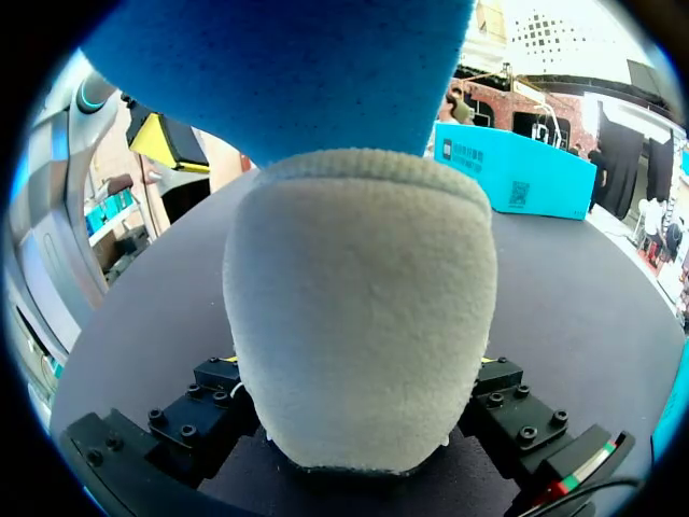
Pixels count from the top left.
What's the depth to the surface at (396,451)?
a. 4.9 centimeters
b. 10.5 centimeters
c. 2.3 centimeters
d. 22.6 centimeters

a

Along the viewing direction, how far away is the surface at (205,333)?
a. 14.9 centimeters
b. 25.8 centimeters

a

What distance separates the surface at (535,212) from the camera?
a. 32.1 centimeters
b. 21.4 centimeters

a

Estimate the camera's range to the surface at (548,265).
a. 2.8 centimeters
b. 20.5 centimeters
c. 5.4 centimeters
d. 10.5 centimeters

b

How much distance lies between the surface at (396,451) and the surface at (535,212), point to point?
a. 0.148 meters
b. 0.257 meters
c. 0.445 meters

c

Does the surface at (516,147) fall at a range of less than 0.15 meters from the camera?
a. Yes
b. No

b

